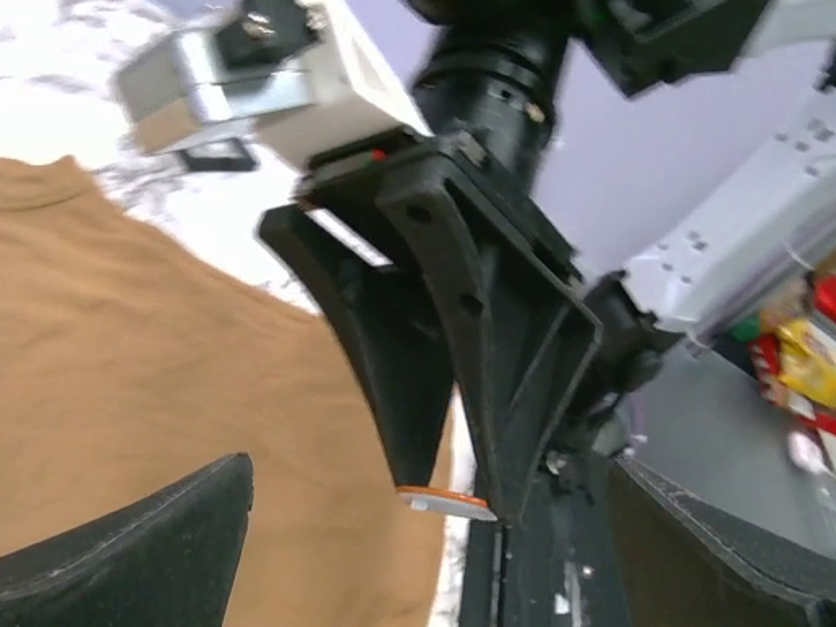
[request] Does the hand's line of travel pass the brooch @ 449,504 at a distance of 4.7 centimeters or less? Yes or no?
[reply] no
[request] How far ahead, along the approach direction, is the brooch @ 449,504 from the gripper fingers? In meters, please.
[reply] 0.035 meters
